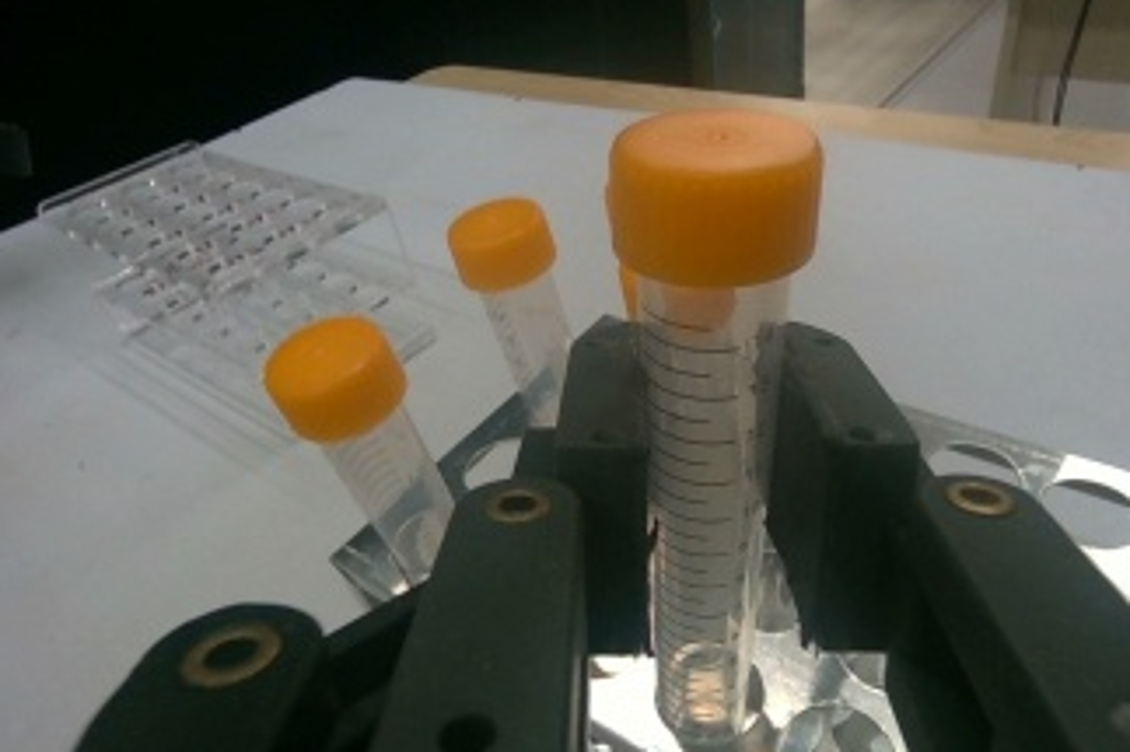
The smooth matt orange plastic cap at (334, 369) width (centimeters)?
2.0 cm.
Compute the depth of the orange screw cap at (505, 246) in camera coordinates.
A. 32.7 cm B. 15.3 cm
B.
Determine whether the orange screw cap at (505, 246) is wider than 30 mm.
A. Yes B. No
B.
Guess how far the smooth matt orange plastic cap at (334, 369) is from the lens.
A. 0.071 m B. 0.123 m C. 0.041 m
B.
